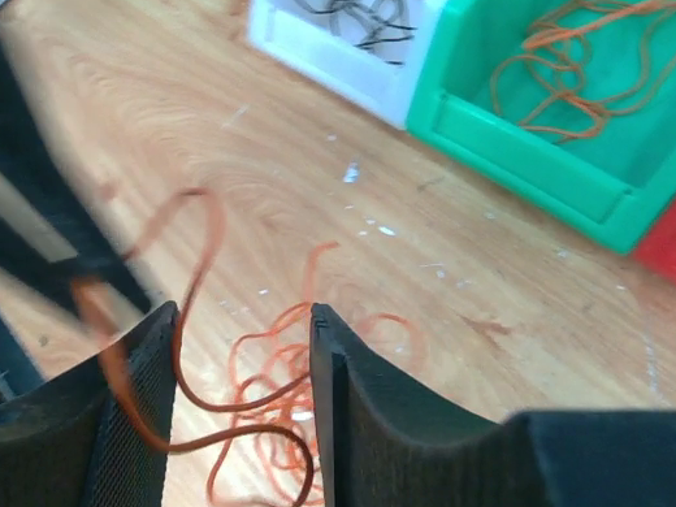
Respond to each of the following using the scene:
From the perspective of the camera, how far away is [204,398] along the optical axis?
315mm

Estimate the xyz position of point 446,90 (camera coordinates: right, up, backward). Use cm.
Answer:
(5.2, 8.1, -28.4)

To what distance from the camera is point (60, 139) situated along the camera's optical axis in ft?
1.317

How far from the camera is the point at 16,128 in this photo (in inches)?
2.79

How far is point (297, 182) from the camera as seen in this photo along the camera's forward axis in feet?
1.120

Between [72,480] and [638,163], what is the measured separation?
30.2 centimetres

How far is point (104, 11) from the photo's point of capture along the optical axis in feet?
1.409

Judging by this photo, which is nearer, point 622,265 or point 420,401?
point 420,401

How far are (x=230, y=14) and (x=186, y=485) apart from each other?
0.315 meters

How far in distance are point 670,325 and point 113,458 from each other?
26.7 cm

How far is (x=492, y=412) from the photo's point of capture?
0.279m

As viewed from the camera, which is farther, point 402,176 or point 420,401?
point 402,176

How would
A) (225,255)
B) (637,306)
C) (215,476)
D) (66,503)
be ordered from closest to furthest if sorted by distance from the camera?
(66,503) → (637,306) → (215,476) → (225,255)

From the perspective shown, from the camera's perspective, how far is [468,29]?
0.874ft

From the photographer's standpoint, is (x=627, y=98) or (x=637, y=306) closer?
(x=637, y=306)

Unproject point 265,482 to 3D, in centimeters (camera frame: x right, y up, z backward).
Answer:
(-3.9, -12.1, -29.3)

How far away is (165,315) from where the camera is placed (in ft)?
0.418

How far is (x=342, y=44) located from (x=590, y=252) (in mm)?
167

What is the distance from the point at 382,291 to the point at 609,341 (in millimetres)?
108

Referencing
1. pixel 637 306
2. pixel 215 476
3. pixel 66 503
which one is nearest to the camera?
pixel 66 503

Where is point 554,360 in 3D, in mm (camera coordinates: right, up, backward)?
(101, -51, -280)

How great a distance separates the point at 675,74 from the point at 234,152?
0.805 ft

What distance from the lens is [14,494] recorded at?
0.049 m
